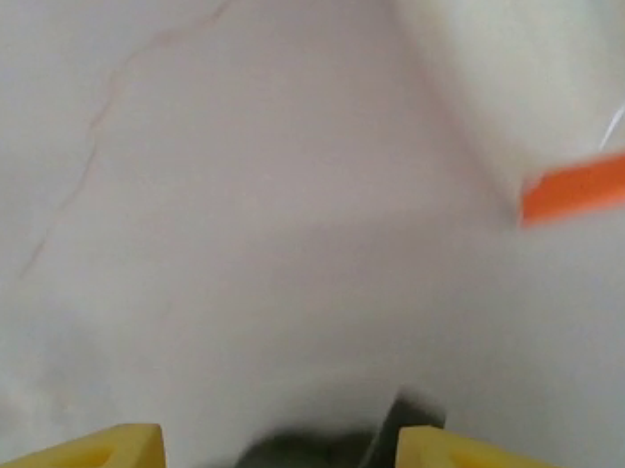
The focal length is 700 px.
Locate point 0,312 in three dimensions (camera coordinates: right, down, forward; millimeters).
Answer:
(-126, 32, 277)

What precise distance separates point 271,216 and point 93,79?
0.308 ft

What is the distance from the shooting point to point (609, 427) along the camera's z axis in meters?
0.226

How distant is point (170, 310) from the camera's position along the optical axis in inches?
10.26

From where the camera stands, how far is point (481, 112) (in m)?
0.241

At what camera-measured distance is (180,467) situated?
0.255 metres

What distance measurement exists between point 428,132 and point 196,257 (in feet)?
0.312

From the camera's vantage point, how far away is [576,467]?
22.7cm

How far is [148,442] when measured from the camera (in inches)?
3.31

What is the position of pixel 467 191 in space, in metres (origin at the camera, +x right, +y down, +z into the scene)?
(0.052, -0.015, 0.240)

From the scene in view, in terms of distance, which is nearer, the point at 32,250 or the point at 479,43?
the point at 479,43

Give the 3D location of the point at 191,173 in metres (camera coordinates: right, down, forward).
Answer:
(-0.046, -0.023, 0.263)

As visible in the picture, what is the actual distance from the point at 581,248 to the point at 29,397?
211mm

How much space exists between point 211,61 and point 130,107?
37 millimetres

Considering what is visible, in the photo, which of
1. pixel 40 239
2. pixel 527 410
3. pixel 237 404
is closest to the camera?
pixel 527 410

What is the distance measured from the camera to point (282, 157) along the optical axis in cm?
25.5

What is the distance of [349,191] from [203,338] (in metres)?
0.076

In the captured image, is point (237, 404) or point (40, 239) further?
point (40, 239)

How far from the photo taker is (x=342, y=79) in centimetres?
25.2

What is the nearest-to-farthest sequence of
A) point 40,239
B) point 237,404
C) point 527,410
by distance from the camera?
1. point 527,410
2. point 237,404
3. point 40,239

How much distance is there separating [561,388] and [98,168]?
18.5 centimetres

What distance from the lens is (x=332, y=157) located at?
25.1 centimetres

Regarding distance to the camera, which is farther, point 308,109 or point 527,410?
point 308,109
